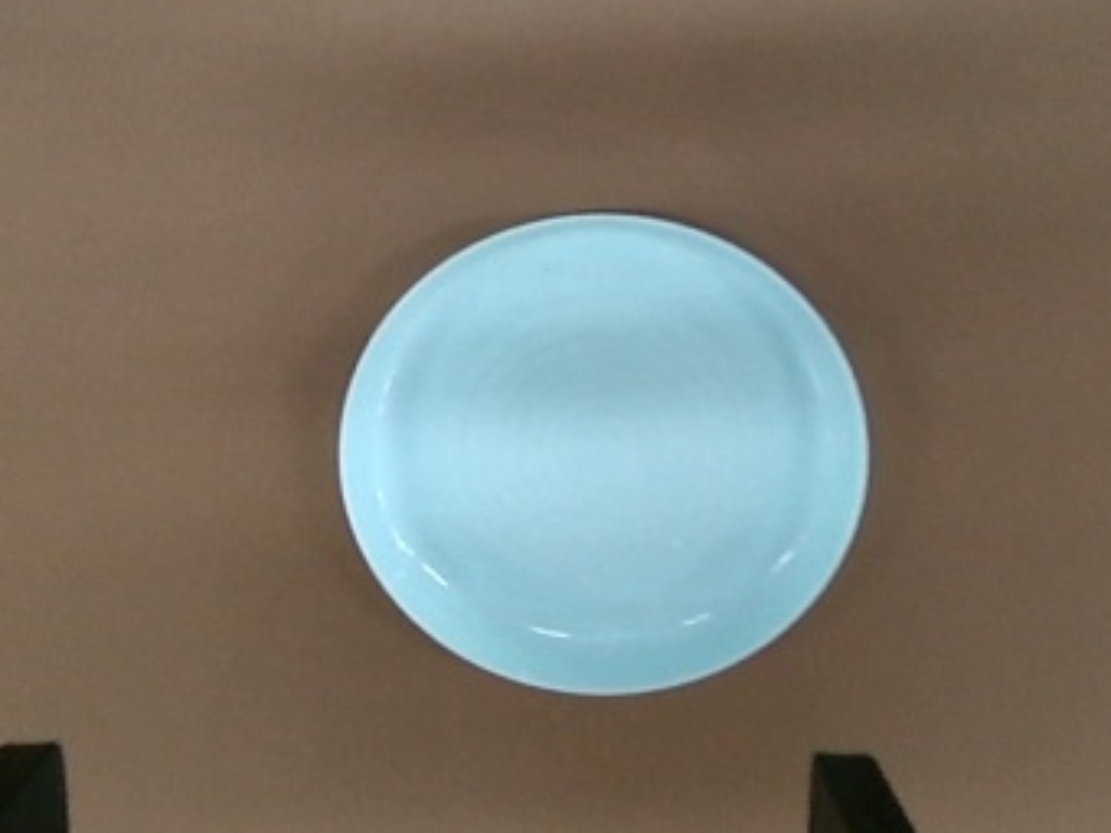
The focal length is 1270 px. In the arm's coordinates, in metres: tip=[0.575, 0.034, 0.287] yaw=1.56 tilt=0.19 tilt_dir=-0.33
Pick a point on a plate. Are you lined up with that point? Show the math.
Plate: pixel (602, 436)
Going straight down, the gripper lands at: (544, 255)
Gap right in the picture ≈ 0.020 m
Gap up in the picture ≈ -0.069 m
Picture right, in the arm's axes = (cos(yaw), sin(yaw)) = (cos(1.56), sin(1.56)) = (0.011, 1.000)
Picture up, in the arm's axes = (-sin(yaw), cos(yaw)) = (-1.000, 0.011)
Move = gap right × picture right + gap up × picture up = 0.020 × (0.011, 1.000) + (-0.069) × (-1.000, 0.011) = (0.069, 0.019) m
Goal = tip + move = (0.575, 0.034) + (0.069, 0.019) = (0.644, 0.053) m
Length of the move = √(0.069² + 0.019²) = 0.072 m
Lined up (within 0.02 m)? 0.072 ≥ 0.02, so no
